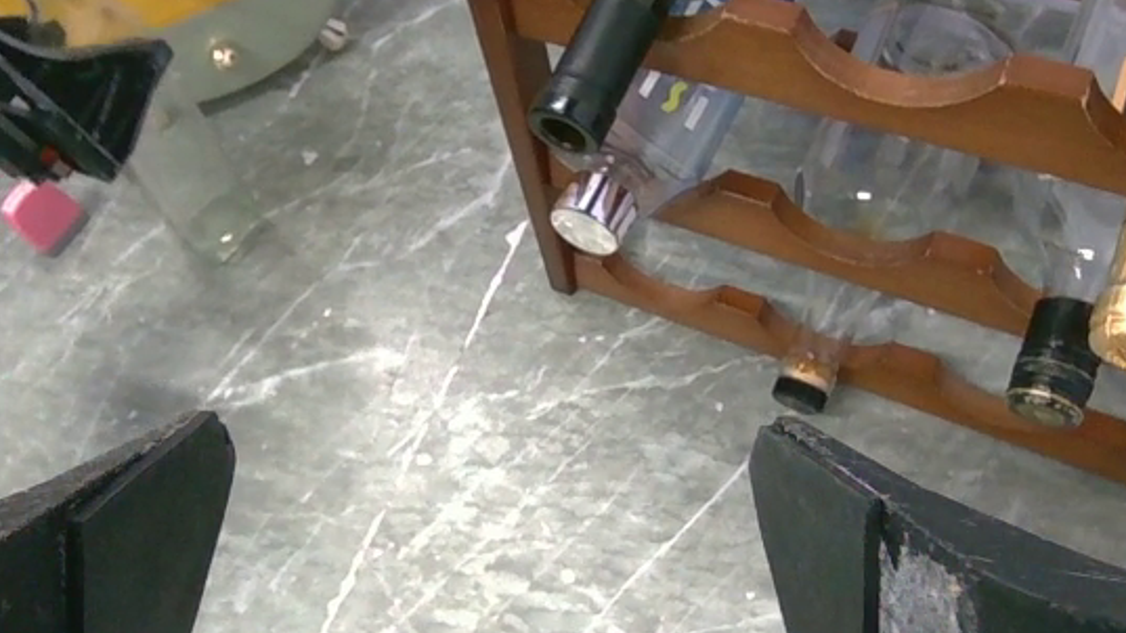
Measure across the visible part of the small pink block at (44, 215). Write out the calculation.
True size ~ 5.0 cm
Opposite edges: (15, 189), (70, 238)
Apparent size = sqrt((70 - 15)**2 + (238 - 189)**2) = 74 px
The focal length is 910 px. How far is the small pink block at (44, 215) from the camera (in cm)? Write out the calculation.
Distance = focal length * true size / apparent size = 910 * 5.0 / 74 = 61.5 cm
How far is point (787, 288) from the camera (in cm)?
55.8
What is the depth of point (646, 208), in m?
0.41
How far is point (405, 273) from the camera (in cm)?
61.2
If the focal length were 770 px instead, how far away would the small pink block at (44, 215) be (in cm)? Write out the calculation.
Distance = focal length * true size / apparent size = 770 * 5.0 / 74 = 52.0 cm
